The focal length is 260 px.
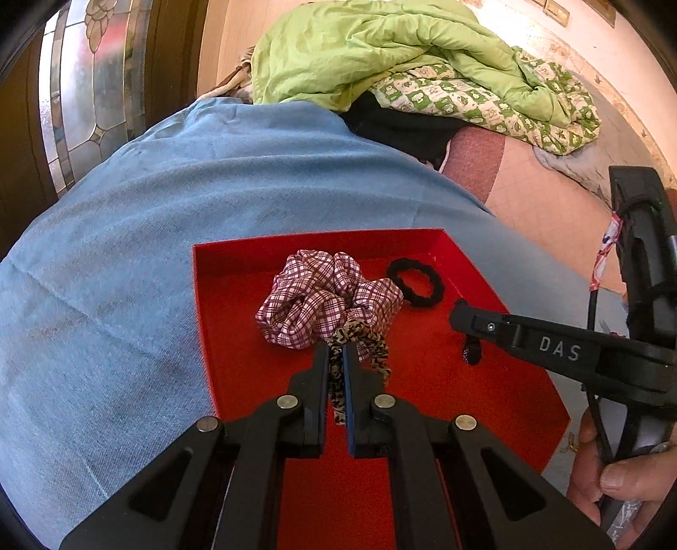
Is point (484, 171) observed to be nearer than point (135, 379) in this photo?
No

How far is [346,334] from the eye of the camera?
0.132m

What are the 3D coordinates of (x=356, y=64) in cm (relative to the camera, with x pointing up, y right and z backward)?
(41.2, 3.8, -36.4)

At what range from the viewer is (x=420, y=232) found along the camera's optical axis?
243 millimetres

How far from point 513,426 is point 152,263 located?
32.7 centimetres

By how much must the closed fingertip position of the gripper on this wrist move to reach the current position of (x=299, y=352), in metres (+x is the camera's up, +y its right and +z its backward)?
(-0.010, -0.023, -0.029)

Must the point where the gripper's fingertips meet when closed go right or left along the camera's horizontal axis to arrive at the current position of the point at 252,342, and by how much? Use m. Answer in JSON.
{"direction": "left", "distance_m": 0.053}

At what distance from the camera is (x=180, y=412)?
0.114m

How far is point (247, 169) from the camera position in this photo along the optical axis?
276mm

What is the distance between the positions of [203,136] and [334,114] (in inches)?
9.70

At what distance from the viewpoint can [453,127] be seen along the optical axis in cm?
44.4

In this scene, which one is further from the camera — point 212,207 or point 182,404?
point 212,207

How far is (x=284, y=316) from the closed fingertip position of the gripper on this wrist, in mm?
36

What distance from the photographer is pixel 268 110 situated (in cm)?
39.2

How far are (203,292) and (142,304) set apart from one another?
4.9 centimetres

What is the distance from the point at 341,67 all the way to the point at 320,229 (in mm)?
370

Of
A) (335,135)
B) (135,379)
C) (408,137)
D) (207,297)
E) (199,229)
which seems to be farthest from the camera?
(408,137)

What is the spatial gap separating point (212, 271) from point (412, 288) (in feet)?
0.552

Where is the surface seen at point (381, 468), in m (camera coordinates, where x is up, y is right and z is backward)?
(-0.109, 0.026, -0.122)

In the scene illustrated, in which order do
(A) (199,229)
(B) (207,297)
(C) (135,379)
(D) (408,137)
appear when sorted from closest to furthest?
(C) (135,379) < (B) (207,297) < (A) (199,229) < (D) (408,137)

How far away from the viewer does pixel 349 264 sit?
17.9 centimetres

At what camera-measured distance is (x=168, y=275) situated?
0.552 ft

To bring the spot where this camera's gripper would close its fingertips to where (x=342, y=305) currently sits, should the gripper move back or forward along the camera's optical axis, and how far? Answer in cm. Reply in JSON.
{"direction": "forward", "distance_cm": 2.8}

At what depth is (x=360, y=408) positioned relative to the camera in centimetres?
7.5

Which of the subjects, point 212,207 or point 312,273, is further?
point 212,207

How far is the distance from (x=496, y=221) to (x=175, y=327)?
0.540 m

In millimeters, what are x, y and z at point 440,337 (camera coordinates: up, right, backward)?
(-46, 86, -201)
